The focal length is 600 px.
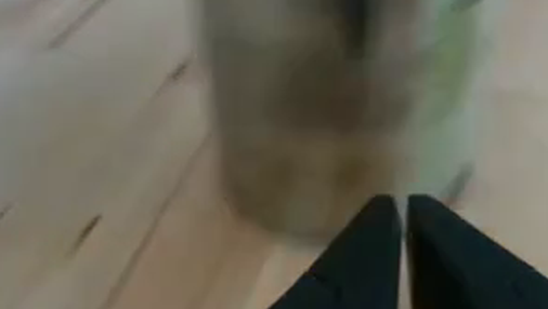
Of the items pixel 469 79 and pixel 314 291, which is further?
pixel 469 79

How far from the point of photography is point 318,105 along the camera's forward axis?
148mm

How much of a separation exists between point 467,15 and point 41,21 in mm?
210

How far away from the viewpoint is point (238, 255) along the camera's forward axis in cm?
17.2

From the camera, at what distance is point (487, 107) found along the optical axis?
0.21 m

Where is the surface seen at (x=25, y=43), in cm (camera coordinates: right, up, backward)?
(-10.5, 4.8, -26.9)

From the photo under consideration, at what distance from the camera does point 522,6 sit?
272mm

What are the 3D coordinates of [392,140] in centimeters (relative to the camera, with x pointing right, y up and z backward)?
(3.1, 0.4, -15.3)

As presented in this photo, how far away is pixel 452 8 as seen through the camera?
13.3 centimetres

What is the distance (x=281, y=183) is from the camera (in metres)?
0.17

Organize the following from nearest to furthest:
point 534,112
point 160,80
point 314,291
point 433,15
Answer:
point 314,291 → point 433,15 → point 534,112 → point 160,80

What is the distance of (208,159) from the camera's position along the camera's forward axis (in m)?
0.20

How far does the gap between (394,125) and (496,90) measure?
93mm

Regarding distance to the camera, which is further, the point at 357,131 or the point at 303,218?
the point at 303,218

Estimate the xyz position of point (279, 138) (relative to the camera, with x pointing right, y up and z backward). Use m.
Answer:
(0.002, 0.004, -0.160)

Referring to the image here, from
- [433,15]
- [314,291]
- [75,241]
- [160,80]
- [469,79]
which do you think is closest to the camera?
[314,291]

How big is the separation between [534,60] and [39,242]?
0.632 feet

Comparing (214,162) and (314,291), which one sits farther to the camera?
(214,162)

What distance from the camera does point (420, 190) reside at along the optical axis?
0.17 metres

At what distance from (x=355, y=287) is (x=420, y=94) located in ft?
0.28

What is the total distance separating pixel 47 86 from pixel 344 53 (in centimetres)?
14.8

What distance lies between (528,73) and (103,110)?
164 millimetres

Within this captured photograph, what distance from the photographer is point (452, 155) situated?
0.17 metres
